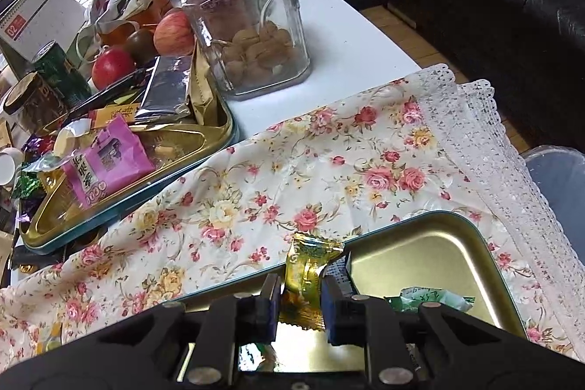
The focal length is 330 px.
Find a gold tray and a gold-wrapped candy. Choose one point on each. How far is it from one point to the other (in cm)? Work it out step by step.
Gold tray: at (438, 250), depth ≈ 26.6 cm
Gold-wrapped candy: at (310, 254), depth ≈ 13.8 cm
Offset across the image ≈ 11.7 cm
Depth offset = 26.6 − 13.8 = 12.8 cm
Total distance = √(offset across the image² + depth offset²) = √(11.7² + 12.8²) = 17.3 cm
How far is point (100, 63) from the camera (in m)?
0.401
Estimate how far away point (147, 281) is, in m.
0.299
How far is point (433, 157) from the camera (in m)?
0.311
